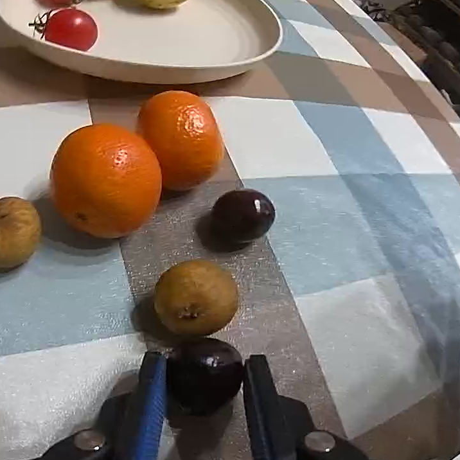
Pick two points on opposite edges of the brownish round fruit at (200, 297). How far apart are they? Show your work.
Real size: about 3.3 cm
Opposite edges: (153, 297), (238, 297)
Size in pixels = 238 - 153 = 85 px
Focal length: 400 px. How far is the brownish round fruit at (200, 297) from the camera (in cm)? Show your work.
Depth = focal length * real size / size in pixels = 400 * 3.3 / 85 = 15.5 cm
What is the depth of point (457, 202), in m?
0.289
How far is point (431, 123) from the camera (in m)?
0.350
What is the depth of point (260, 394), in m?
0.100
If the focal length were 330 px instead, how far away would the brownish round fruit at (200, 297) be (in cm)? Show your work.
Depth = focal length * real size / size in pixels = 330 * 3.3 / 85 = 12.8 cm
